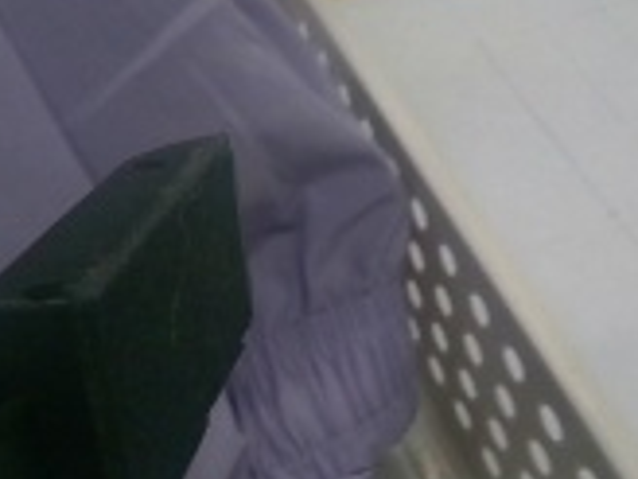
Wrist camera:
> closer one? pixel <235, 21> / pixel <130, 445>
Pixel <130, 445>
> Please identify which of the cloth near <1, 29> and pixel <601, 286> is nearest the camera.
The cloth near <1, 29>
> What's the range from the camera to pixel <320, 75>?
17.1 cm
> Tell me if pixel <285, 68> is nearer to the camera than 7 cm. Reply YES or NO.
NO
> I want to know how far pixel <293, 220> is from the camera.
18.3 cm
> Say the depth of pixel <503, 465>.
19.6 cm
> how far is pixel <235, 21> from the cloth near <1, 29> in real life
3.6 cm
